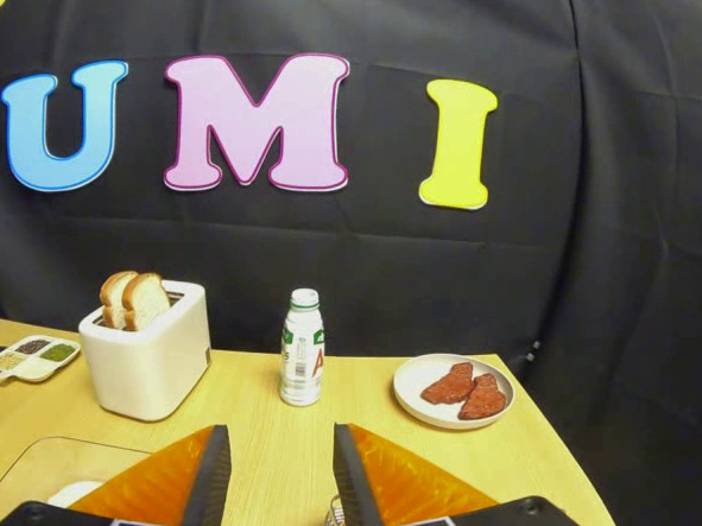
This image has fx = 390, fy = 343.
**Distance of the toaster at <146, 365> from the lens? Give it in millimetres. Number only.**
418

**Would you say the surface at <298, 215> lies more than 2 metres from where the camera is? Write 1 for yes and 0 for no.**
0

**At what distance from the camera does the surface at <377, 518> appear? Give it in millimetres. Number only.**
79

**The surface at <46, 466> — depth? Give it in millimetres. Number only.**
233

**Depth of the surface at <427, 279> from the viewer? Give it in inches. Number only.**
32.1

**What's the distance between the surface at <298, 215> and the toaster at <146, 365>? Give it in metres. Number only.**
0.430

